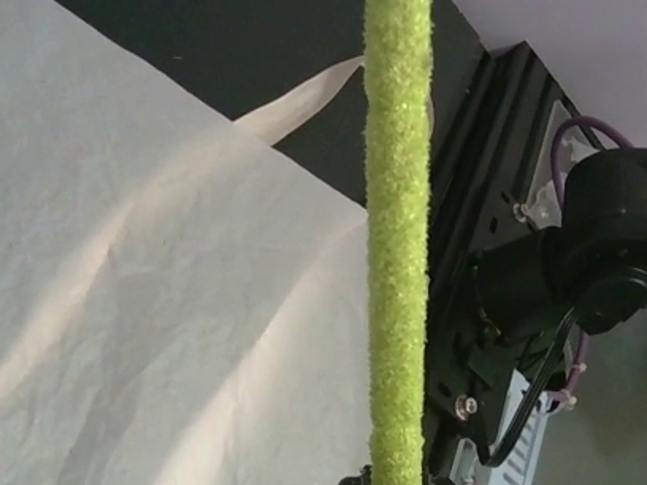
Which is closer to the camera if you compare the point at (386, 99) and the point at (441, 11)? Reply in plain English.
The point at (386, 99) is the nearer one.

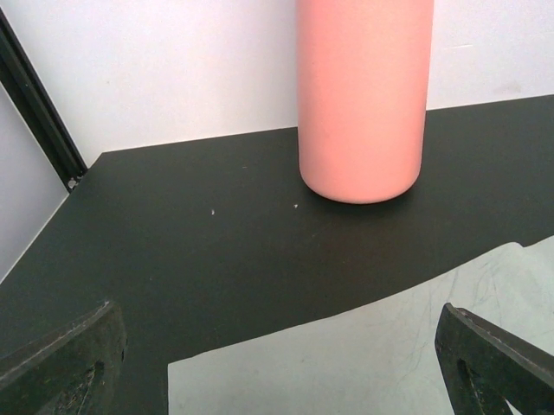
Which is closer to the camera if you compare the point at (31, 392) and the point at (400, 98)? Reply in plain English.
The point at (31, 392) is the nearer one.

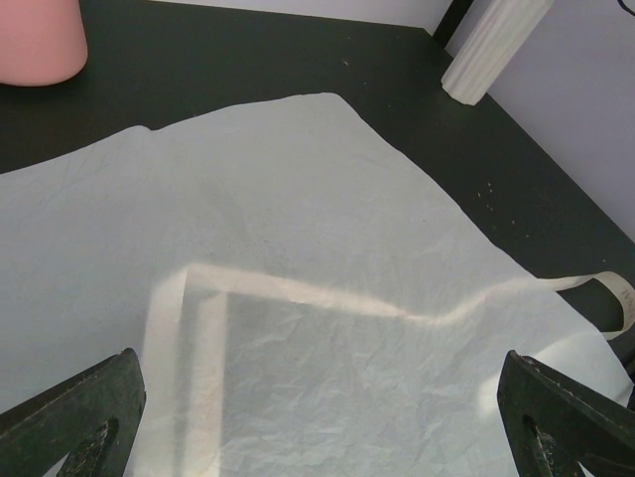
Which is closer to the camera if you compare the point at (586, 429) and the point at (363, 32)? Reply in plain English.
The point at (586, 429) is the nearer one.

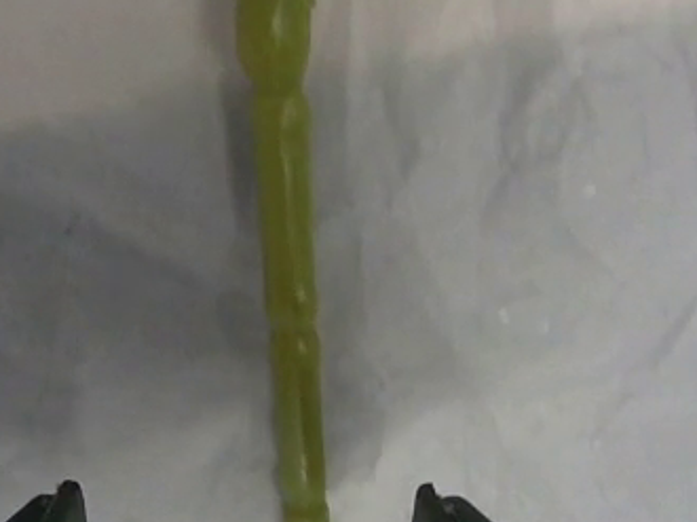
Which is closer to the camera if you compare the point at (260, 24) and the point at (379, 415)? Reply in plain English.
The point at (260, 24) is the nearer one.

